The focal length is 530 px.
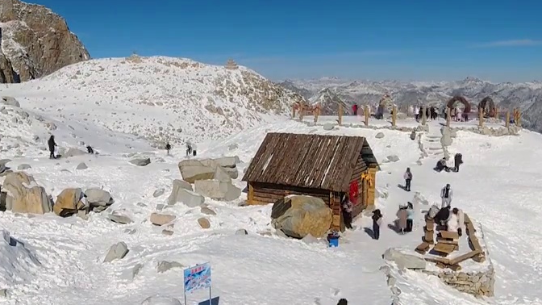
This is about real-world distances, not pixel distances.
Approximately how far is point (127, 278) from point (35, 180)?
33.6ft

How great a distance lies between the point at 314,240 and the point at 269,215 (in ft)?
10.2

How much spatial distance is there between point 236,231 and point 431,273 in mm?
8615

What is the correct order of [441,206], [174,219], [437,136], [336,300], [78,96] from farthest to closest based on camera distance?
1. [78,96]
2. [437,136]
3. [441,206]
4. [174,219]
5. [336,300]

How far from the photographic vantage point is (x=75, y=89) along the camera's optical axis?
220ft

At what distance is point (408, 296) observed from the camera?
68.1 ft

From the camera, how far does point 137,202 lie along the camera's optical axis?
2769cm

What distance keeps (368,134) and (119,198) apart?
80.2 ft

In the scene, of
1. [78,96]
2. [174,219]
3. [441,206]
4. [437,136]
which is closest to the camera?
[174,219]

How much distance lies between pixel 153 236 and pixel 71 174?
7.31m

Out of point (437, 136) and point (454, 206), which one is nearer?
point (454, 206)

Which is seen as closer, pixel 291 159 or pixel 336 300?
pixel 336 300

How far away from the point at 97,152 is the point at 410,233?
954 inches

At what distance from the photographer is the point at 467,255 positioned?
24.3m

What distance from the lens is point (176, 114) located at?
6586 cm

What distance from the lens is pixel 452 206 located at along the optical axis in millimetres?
33985

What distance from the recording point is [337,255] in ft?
80.3

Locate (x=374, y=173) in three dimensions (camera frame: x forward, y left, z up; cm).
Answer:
(3204, -588, -119)

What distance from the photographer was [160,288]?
1914 centimetres

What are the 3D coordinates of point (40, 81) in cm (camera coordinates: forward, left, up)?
(7026, 3195, 971)

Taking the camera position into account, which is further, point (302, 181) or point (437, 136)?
point (437, 136)

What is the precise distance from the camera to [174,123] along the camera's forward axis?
63271 millimetres

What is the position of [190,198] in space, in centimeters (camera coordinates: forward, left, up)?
(2807, 429, -240)
